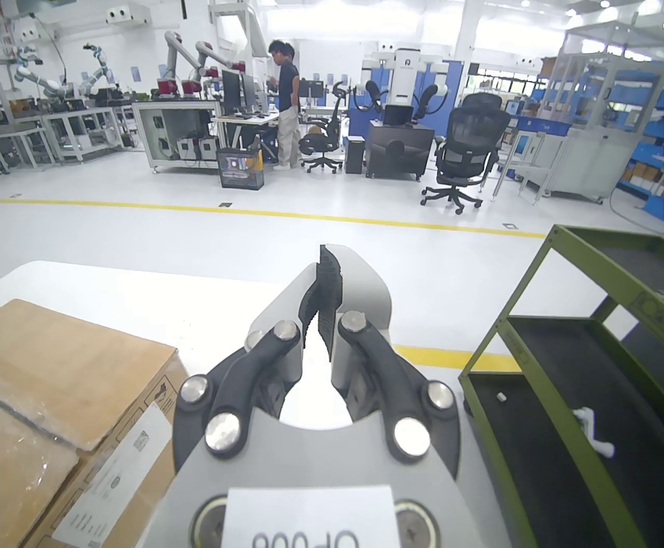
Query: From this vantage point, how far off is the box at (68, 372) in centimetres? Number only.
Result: 26
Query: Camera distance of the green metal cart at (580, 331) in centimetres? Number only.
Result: 73
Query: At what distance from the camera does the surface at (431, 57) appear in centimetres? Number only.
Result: 276
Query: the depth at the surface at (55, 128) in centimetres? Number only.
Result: 364
